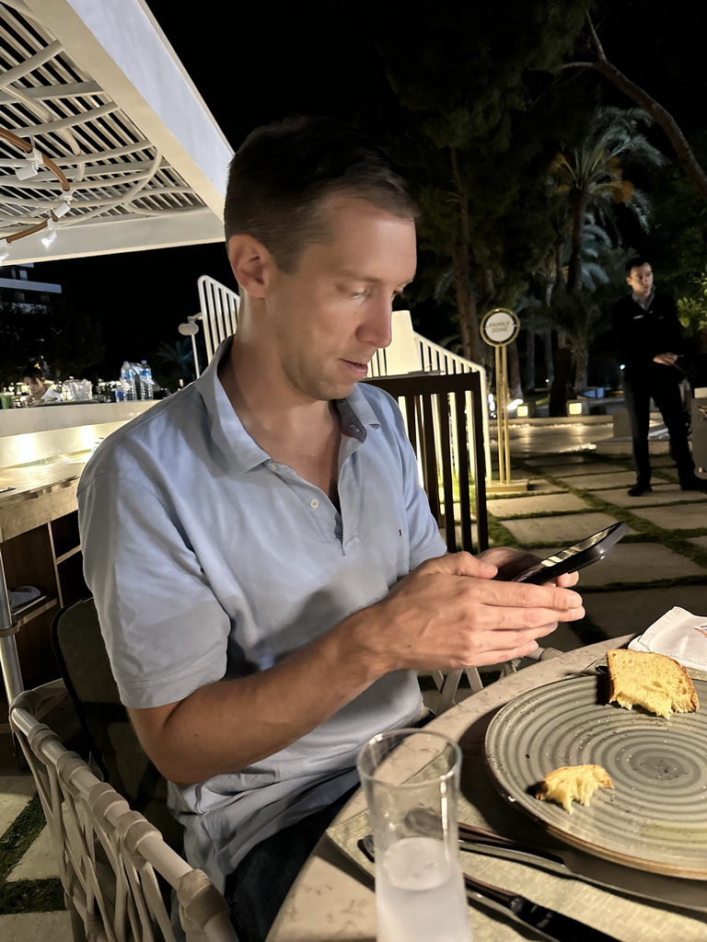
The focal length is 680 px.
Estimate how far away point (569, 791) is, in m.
0.724
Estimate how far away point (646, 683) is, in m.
0.915
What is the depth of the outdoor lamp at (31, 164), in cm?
402.0
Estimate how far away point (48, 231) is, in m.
6.066
